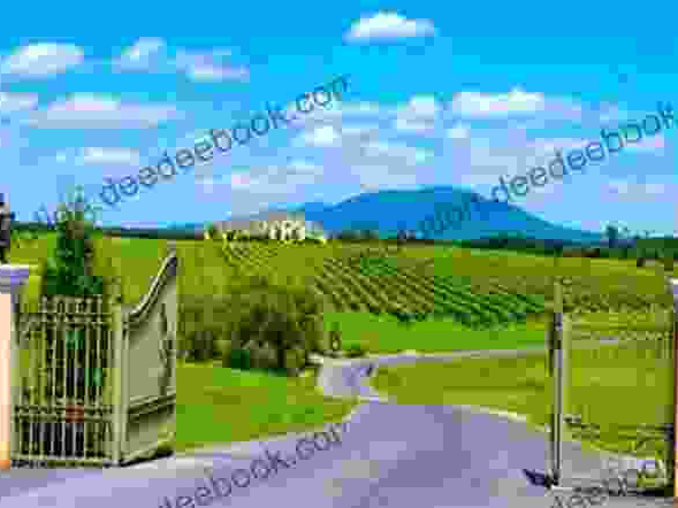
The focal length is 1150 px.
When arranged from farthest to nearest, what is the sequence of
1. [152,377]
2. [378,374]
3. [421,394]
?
[378,374], [421,394], [152,377]

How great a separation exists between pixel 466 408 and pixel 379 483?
80.4 ft

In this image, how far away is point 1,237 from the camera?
15.5m

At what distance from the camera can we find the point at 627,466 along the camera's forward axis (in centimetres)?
1811

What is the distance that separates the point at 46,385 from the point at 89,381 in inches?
23.8

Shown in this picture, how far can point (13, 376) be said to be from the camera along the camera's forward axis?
610 inches

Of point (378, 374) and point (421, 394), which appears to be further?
point (378, 374)

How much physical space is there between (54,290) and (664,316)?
29.5 ft

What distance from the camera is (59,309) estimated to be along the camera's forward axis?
15.9 meters

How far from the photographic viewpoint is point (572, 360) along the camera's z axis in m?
68.5

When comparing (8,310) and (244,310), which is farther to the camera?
(244,310)

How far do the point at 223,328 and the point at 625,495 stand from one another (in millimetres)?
44999

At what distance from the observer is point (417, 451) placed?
20.8 meters

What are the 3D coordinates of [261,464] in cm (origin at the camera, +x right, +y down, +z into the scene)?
(-115, 316, 1719)

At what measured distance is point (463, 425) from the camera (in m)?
29.0

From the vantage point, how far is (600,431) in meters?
15.3

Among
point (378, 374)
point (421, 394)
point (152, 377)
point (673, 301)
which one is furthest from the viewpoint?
point (378, 374)

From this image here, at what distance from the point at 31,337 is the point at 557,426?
7173 millimetres

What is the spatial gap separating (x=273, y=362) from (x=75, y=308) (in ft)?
143

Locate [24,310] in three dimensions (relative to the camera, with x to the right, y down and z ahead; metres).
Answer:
(-4.29, 0.78, 15.71)

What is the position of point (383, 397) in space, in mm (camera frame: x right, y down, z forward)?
(2012, 6423, 51558)

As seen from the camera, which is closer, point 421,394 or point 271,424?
point 271,424

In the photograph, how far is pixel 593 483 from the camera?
15421mm
